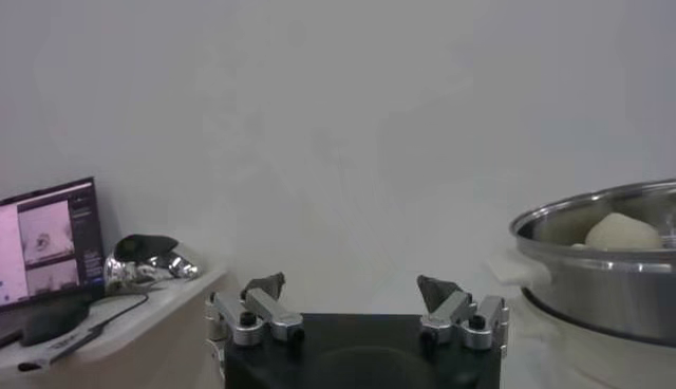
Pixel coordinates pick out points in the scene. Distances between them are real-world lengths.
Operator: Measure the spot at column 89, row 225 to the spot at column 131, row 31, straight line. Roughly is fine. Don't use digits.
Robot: Thirty-nine centimetres
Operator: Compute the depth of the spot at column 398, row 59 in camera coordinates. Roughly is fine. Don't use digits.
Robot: Sixty-four centimetres
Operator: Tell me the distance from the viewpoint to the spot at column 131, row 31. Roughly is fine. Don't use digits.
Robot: Sixty-eight centimetres
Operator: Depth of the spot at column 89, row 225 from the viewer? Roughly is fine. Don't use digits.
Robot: Sixty-eight centimetres
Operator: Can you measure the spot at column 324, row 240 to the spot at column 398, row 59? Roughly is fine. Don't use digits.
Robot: Thirty-six centimetres
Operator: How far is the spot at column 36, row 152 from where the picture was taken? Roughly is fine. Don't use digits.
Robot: Seventy-two centimetres
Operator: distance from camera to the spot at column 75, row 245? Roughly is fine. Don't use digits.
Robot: Sixty-eight centimetres
